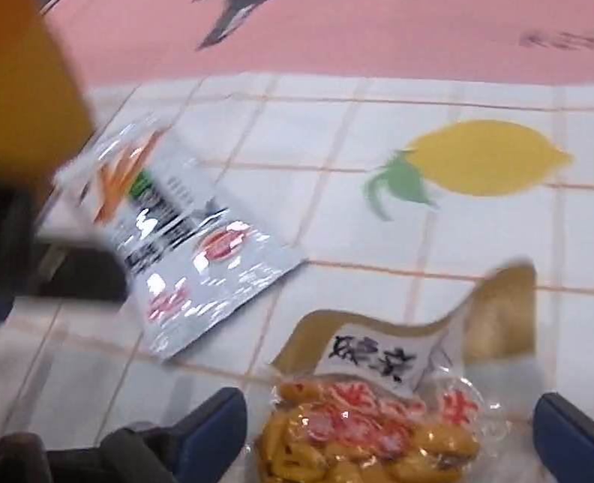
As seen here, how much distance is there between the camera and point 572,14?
27.2 centimetres

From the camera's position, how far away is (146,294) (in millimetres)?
202

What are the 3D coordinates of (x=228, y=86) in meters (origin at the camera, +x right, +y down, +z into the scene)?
(-0.038, -0.082, 0.293)

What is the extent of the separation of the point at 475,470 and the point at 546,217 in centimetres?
9.6

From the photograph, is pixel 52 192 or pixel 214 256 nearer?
pixel 214 256

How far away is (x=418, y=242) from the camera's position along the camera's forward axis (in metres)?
0.194

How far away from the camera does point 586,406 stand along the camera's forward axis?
0.140m

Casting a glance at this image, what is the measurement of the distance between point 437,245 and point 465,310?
1.20 inches

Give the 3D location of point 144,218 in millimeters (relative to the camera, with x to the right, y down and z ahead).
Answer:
(-64, -10, 231)

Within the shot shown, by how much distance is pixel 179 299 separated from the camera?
19.8cm

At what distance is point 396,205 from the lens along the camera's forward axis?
209mm

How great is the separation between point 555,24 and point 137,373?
26.6cm

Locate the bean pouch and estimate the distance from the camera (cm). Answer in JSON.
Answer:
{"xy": [379, 454], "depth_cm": 11.8}

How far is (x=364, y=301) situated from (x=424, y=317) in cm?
2.1

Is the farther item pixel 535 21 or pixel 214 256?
pixel 535 21

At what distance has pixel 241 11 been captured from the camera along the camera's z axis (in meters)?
0.356

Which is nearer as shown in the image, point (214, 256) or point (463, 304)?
point (463, 304)

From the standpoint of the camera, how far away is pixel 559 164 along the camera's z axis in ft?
0.662
